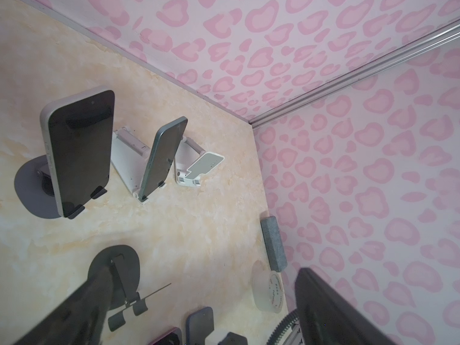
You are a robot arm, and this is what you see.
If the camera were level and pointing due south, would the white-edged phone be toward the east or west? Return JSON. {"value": "east"}
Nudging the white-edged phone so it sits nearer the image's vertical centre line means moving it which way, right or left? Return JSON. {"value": "right"}
